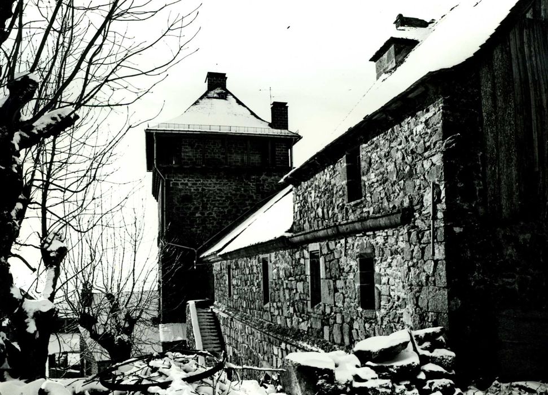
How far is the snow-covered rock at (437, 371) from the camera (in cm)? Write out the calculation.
Opposite edges: (421, 371), (453, 371)
Actual span ≈ 34.4 cm
Span in pixels = 453 - 421 = 32 px
Focal length ≈ 480 px
Depth = focal length · actual span / span in pixels = 480 · 34.4 / 32 = 516.0 cm
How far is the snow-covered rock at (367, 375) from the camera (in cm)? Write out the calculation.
Opposite edges: (353, 377), (376, 374)
Actual span ≈ 24.3 cm
Span in pixels = √((376 - 353)² + (377 - 374)²) = 23 px
Depth = focal length · actual span / span in pixels = 480 · 24.3 / 23 = 507.1 cm
